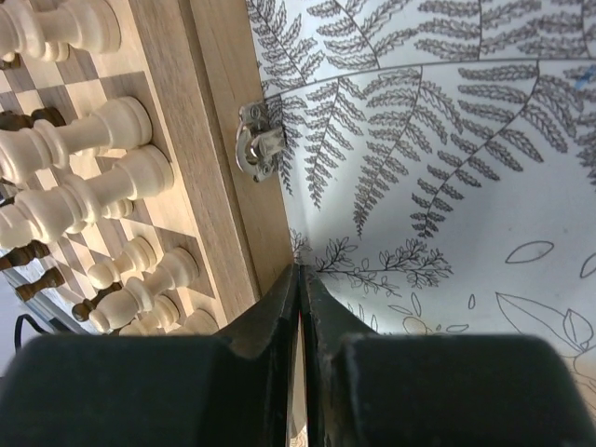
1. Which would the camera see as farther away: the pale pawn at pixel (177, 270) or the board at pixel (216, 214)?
It's the pale pawn.
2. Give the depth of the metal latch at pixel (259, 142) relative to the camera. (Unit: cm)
11.9 cm, roughly.
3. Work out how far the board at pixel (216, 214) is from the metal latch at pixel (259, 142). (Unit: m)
It comes to 0.029 m.
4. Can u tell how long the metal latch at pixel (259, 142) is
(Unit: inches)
Estimated 1.0 in.
